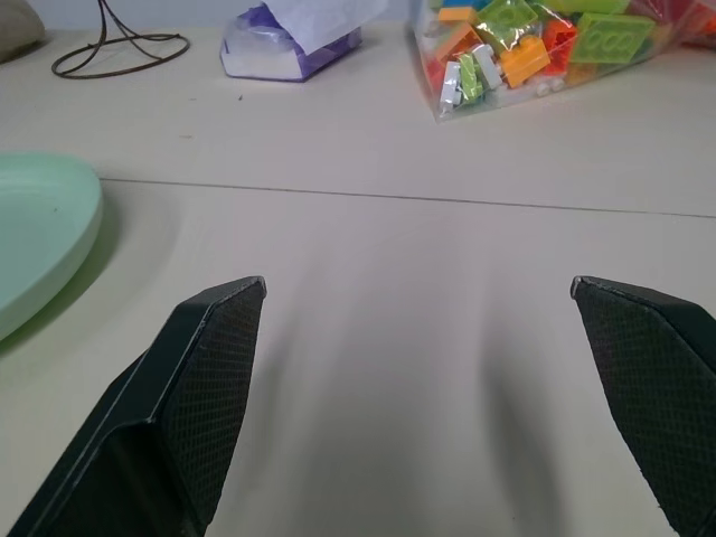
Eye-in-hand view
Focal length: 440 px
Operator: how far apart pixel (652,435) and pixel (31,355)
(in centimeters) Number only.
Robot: 20.8
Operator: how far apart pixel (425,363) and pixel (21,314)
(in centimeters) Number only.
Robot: 16.0
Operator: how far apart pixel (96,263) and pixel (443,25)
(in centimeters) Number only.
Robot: 29.6
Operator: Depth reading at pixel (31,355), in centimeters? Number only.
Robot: 17.7
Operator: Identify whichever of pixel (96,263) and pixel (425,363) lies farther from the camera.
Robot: pixel (96,263)
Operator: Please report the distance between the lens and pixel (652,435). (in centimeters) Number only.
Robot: 7.4
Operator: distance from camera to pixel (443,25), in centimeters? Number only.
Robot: 33.7
